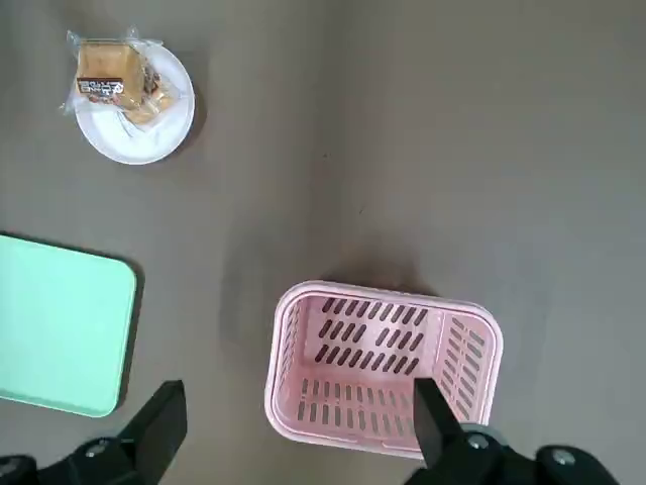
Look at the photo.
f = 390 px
the pink basket at pixel (385, 370) z-depth: 63 centimeters
distance from camera to point (172, 232): 62 centimeters
camera-to-point (570, 167) distance: 59 centimeters
